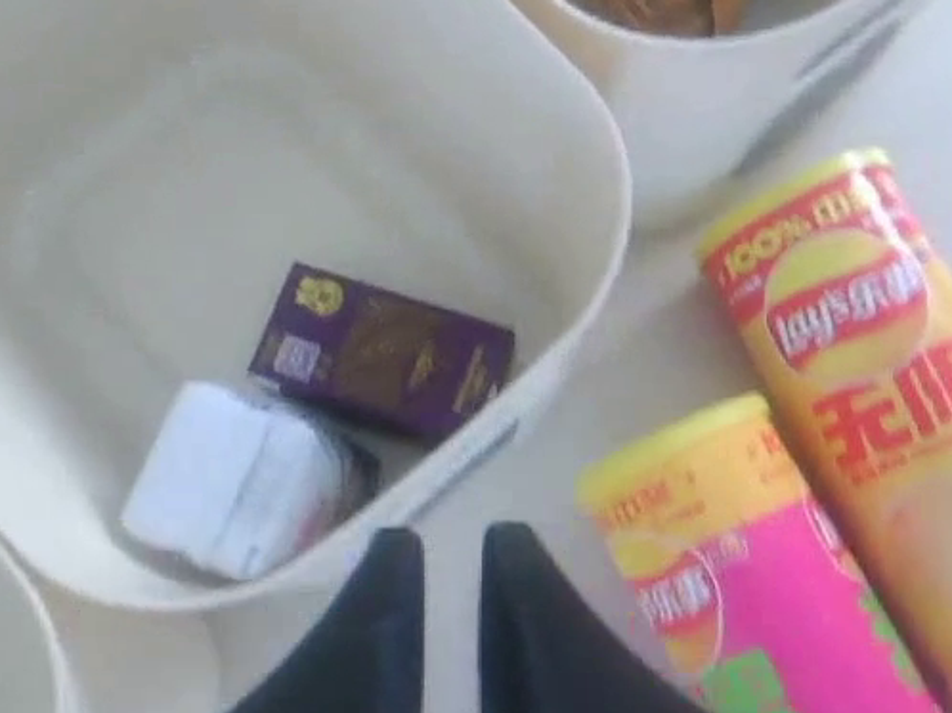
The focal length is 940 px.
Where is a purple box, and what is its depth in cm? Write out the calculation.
Location: (402, 364)
Endpoints: (363, 420), (402, 297)
Size in the image = √((402 − 363)² + (420 − 297)²) = 129 px
Real size ≈ 4.7 cm
Depth = focal length × real size ÷ size in the image = 940 × 4.7 ÷ 129 = 34.2 cm
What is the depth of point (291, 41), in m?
0.380
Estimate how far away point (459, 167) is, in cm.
34.8
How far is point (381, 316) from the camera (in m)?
0.337
